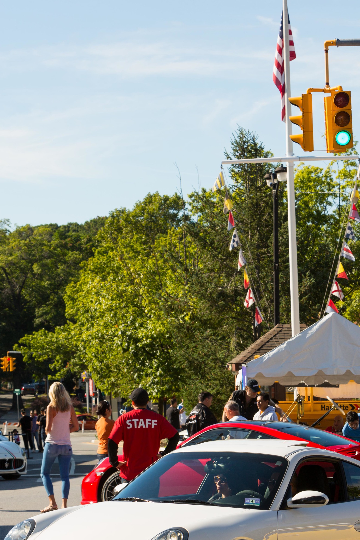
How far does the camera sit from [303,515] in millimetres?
6790

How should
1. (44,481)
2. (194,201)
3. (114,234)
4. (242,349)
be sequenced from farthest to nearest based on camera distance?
1. (114,234)
2. (194,201)
3. (242,349)
4. (44,481)

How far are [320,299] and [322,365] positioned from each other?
82.9ft

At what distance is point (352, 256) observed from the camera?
2431 centimetres

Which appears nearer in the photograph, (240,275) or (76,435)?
(240,275)

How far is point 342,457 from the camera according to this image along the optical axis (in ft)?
24.3

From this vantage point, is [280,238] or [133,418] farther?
[280,238]

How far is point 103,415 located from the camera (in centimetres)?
1492

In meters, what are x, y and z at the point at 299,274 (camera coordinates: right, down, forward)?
(5.31, 0.18, 42.55)

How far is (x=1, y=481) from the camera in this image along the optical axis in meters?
23.1

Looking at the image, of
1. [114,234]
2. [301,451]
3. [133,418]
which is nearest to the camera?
[301,451]

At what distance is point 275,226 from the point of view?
32190 mm

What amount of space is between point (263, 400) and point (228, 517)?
7.87 meters

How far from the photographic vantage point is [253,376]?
1698 centimetres

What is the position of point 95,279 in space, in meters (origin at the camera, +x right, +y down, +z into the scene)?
(-5.14, 0.59, 58.77)

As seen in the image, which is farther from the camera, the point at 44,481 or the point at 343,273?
the point at 343,273

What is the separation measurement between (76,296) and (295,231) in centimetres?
4300

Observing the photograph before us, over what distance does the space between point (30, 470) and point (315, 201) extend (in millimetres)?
27559

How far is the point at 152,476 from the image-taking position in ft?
24.4

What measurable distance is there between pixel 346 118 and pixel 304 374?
20.8 ft

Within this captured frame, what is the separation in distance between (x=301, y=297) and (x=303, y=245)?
6.56m

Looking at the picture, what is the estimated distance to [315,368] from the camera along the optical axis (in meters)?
17.1

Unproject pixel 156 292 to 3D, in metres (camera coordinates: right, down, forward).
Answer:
(-1.24, 1.20, 51.21)
